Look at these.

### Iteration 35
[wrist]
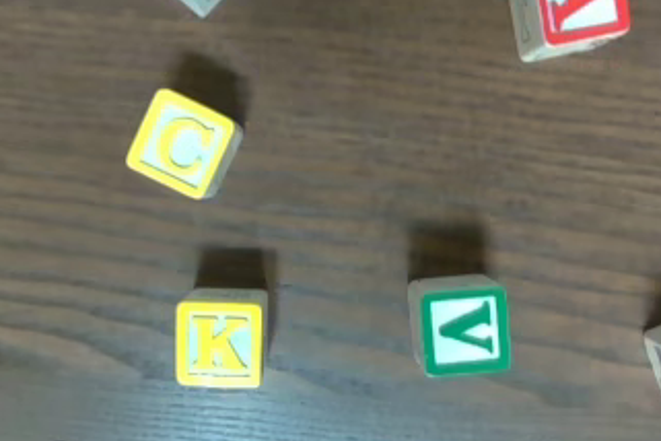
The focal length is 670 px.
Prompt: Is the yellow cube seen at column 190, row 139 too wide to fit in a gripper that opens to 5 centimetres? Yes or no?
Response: no


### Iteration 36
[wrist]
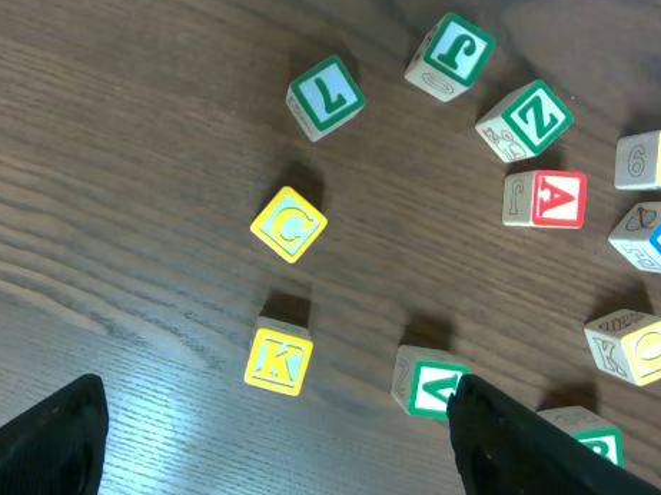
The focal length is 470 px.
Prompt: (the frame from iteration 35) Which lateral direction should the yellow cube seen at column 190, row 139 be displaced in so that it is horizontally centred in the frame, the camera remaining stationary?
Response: right

